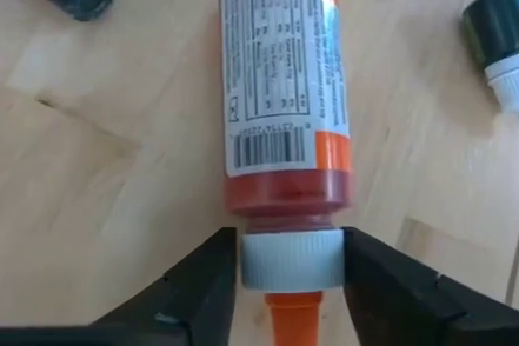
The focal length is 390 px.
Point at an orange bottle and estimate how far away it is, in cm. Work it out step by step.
Location: (286, 112)
Edge pixels: (226, 182), (348, 179)
Apparent size = √((348 − 226)² + (182 − 179)²) = 122 px
Actual size ≈ 3.1 cm
Distance = focal length × actual size ÷ apparent size = 390 × 3.1 ÷ 122 = 9.9 cm
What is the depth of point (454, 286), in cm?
7.2
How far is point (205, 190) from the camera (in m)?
0.12
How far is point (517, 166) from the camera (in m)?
0.14
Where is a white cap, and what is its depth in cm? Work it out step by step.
Location: (293, 260)
Edge pixels: (291, 231), (294, 292)
Apparent size = √((294 − 291)² + (292 − 231)²) = 61 px
Actual size ≈ 1.4 cm
Distance = focal length × actual size ÷ apparent size = 390 × 1.4 ÷ 61 = 9.0 cm
